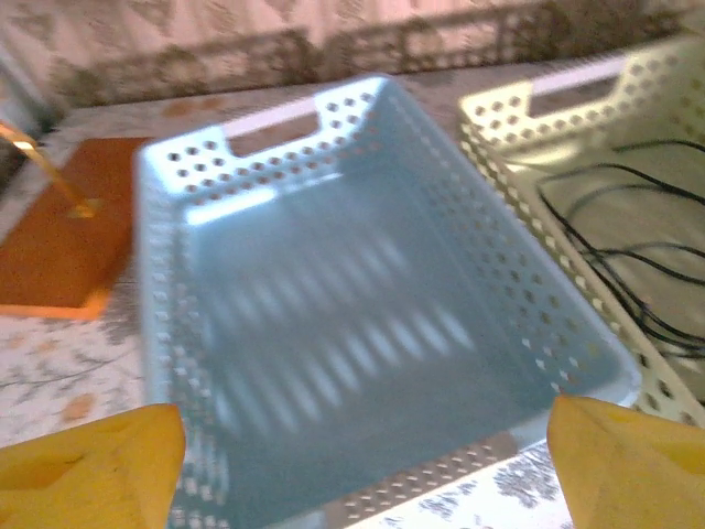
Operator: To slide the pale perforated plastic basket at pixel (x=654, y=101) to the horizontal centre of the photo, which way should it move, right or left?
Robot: left
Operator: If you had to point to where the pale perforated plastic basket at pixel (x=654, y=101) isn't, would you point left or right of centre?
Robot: left
